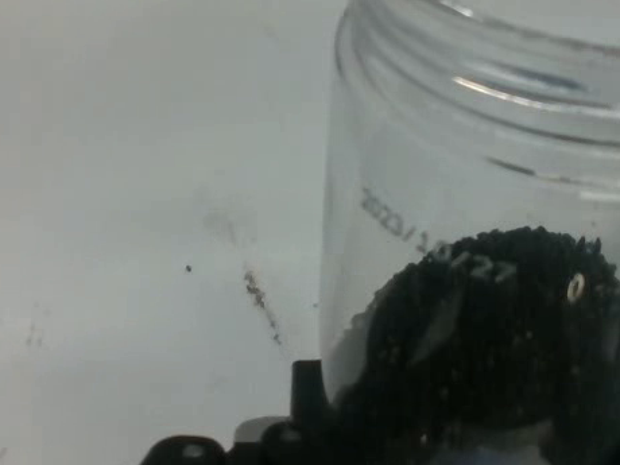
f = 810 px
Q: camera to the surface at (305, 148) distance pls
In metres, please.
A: 0.389
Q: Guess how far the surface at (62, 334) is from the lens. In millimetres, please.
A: 331
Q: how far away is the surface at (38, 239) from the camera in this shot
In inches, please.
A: 14.4
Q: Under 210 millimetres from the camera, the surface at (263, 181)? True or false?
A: False
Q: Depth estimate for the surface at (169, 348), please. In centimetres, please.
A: 32.2
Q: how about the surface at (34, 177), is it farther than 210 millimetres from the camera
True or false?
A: True
